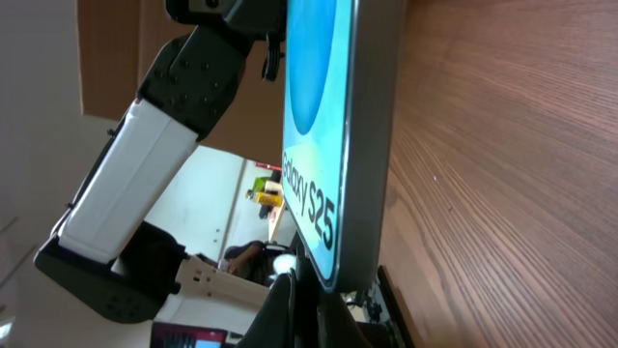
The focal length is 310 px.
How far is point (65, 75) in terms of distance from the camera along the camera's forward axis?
2156 mm

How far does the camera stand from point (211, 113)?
0.251 m

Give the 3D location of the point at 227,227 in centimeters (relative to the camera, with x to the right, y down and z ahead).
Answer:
(-77.0, 53.4, 307.7)

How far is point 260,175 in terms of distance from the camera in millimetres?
2860

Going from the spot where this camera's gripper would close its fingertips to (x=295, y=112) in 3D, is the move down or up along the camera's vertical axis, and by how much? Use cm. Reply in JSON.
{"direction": "up", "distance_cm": 5.2}

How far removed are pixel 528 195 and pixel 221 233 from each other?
3.018m

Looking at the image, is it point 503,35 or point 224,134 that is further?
point 224,134

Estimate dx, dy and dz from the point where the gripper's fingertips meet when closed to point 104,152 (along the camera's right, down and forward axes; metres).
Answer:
(-0.179, -0.054, 0.182)

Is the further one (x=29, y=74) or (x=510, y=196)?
(x=29, y=74)

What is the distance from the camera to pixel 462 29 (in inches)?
20.49

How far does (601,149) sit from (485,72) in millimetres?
205

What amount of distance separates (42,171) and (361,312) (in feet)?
9.386

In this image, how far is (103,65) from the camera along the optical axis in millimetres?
807

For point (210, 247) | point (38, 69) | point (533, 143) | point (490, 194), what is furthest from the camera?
point (210, 247)

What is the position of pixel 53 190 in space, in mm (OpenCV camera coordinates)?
(-2025, 141, 2488)

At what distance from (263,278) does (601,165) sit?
234.7 cm

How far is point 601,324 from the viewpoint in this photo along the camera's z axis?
25.2 cm

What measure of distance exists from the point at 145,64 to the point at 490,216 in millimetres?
847

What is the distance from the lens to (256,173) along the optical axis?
286.6cm

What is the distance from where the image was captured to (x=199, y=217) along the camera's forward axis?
9.877ft

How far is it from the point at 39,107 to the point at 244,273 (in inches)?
74.99

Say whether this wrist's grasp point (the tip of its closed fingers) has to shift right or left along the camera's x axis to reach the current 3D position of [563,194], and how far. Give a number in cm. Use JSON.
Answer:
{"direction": "right", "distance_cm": 25.1}

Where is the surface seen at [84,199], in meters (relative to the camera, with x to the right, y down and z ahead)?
(-0.202, 0.024, 0.284)

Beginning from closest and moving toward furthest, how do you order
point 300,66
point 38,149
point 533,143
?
point 300,66
point 533,143
point 38,149

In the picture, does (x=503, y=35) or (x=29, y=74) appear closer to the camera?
(x=503, y=35)

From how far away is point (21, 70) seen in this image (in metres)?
2.117

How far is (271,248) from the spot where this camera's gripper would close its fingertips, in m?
2.419
